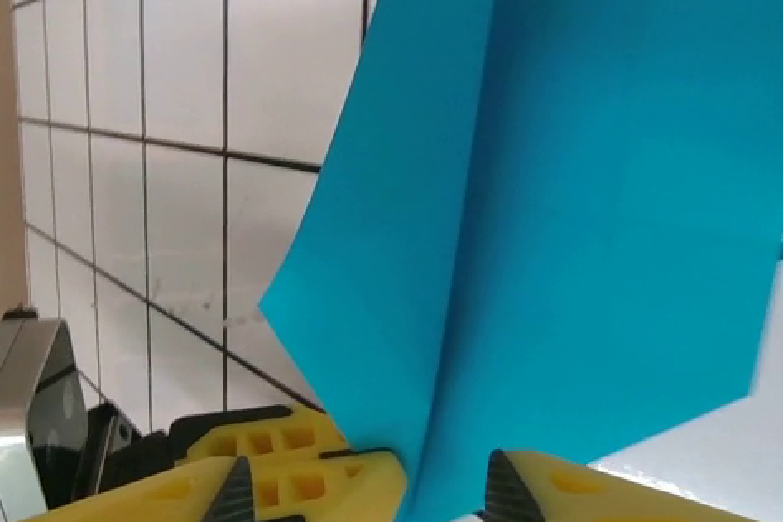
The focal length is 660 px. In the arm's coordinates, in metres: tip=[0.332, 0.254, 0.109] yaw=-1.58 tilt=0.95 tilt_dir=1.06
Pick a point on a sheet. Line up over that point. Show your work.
Sheet: pixel (605, 206)
Going straight down, the gripper lands at: (686, 368)
Offset right in the image: about -0.019 m
Offset up in the image: about 0.038 m
Image right, in the arm's axes = (cos(yaw), sin(yaw)) = (cos(-1.58), sin(-1.58)) = (-0.009, -1.000)
Image up, in the arm's axes = (-sin(yaw), cos(yaw)) = (1.000, -0.009)
Move = offset right * image right + offset up * image up = -0.019 * (-0.009, -1.000) + 0.038 * (1.000, -0.009) = (0.038, 0.019) m
Target = tip + move = (0.332, 0.254) + (0.038, 0.019) = (0.370, 0.273) m
Length of the move = sqrt(0.038^2 + 0.019^2) = 0.042 m
Lined up before the move (within 0.02 m)? 0.042 >= 0.02, so no
